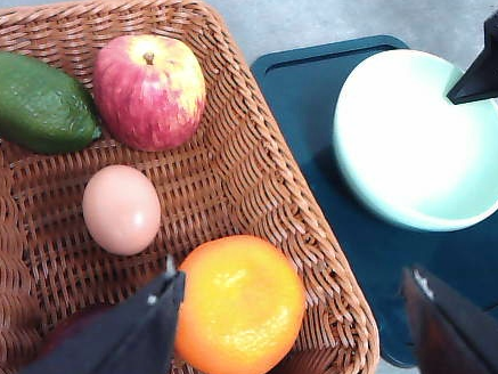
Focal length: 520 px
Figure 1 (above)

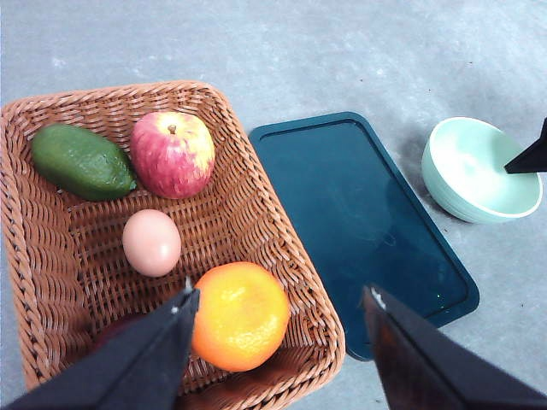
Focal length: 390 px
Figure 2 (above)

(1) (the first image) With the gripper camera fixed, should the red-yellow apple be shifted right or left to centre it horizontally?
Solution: right
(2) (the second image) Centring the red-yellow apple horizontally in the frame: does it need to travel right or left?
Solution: right
